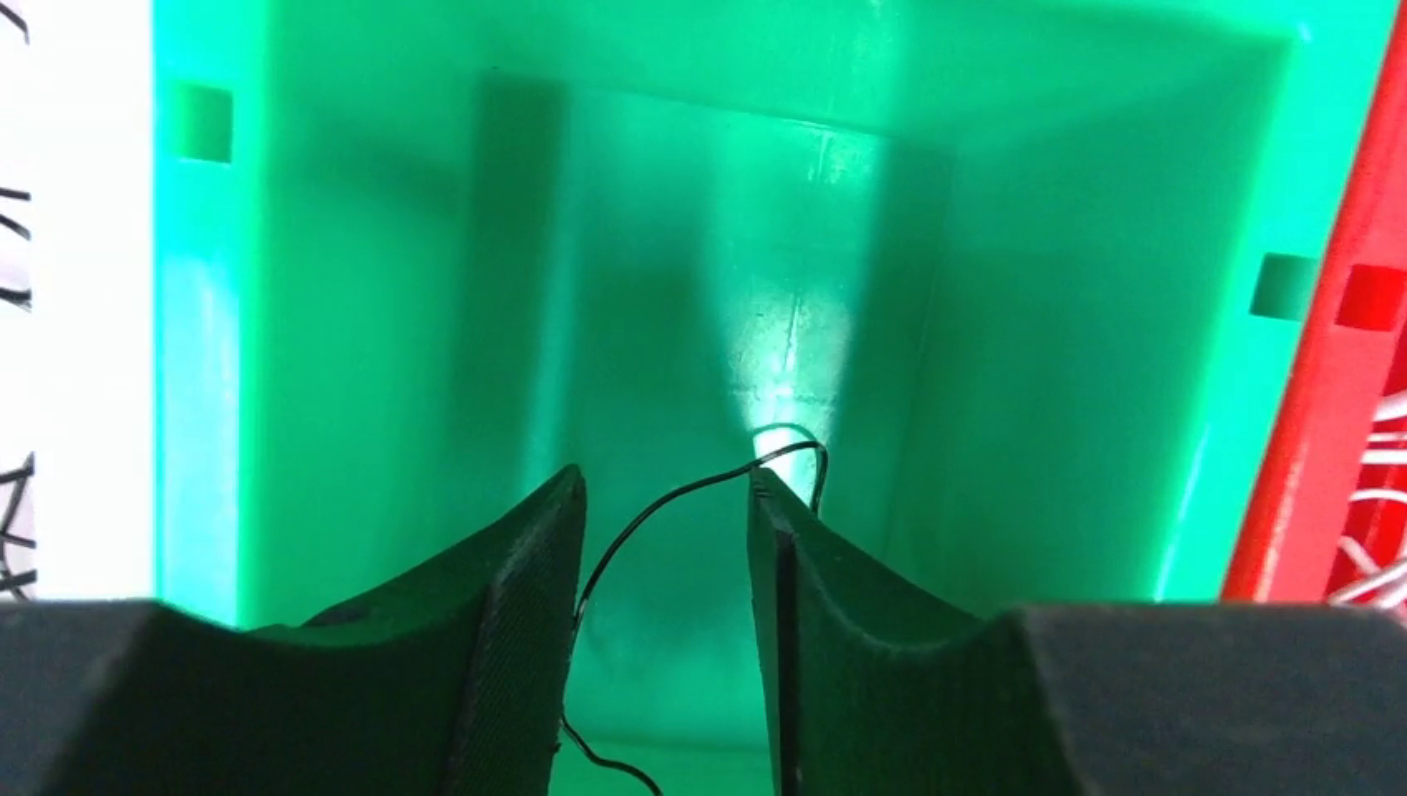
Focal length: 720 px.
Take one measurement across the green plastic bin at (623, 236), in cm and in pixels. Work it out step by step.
Real span ≈ 12.3 cm
Opposite edges: (158, 313), (1301, 313)
Span in the image = 1301 - 158 = 1143 px
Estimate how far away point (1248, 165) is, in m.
0.078
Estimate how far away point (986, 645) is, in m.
0.034
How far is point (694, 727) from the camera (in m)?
0.169
